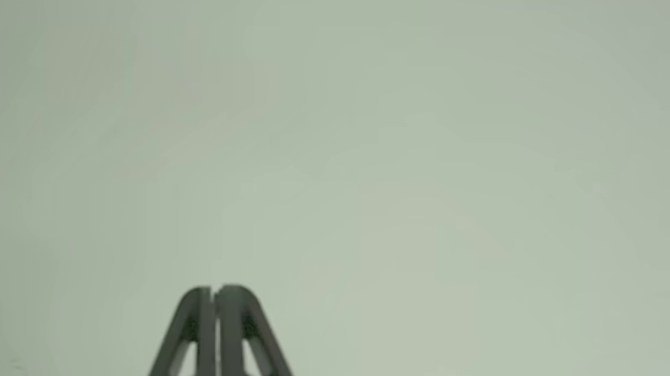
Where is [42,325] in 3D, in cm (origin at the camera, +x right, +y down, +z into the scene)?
(-40.3, 18.9, 75.3)

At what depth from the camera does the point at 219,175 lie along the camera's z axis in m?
0.722

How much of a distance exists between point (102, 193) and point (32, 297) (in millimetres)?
189

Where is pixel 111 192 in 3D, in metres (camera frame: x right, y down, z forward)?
(-0.273, 0.003, 0.703)

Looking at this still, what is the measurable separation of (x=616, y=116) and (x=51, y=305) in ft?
2.426

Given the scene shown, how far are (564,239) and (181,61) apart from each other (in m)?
0.531

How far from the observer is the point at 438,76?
725 millimetres

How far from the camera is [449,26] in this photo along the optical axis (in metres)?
0.707

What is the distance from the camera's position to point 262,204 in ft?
2.445

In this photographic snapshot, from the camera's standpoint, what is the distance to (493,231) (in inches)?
32.02

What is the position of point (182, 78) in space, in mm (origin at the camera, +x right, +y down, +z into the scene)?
(-171, -125, 671)

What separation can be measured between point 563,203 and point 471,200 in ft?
0.375

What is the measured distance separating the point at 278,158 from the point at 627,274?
19.43 inches

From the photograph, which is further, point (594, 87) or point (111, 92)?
point (594, 87)

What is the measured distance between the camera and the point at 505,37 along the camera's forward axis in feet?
2.369

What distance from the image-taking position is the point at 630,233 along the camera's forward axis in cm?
84.4

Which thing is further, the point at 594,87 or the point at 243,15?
the point at 594,87

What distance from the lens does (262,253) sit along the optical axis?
0.771 metres

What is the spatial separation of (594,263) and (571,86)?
24.6cm

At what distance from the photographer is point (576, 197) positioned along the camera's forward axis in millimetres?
811
